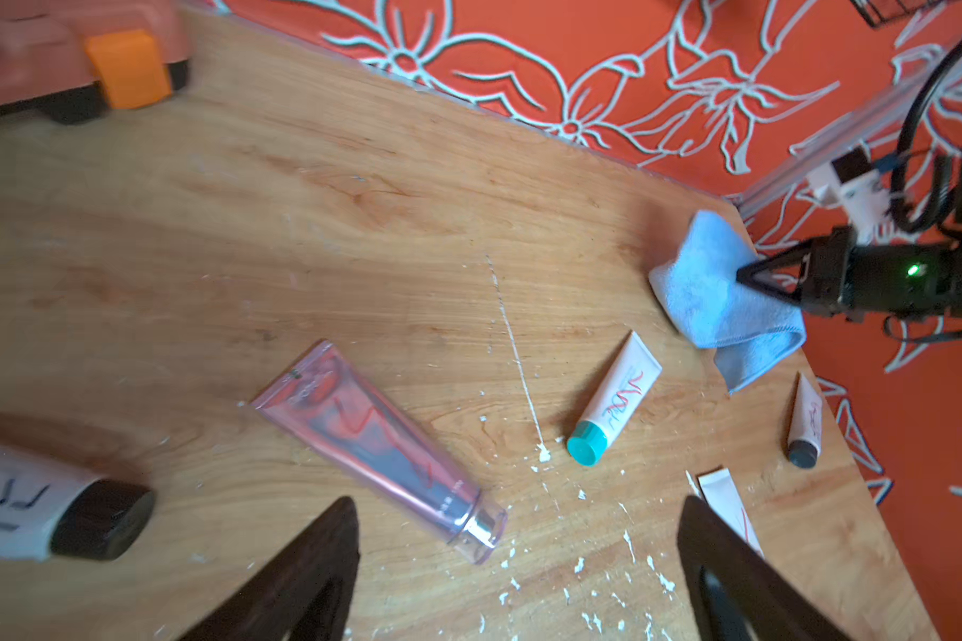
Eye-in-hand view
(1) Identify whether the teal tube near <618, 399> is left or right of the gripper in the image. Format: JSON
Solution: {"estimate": "right"}
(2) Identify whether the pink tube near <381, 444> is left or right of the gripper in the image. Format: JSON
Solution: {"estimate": "left"}
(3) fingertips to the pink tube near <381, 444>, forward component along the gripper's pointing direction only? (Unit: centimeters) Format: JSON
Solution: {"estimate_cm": 9.7}
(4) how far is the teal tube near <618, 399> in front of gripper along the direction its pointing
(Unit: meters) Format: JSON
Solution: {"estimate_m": 0.188}
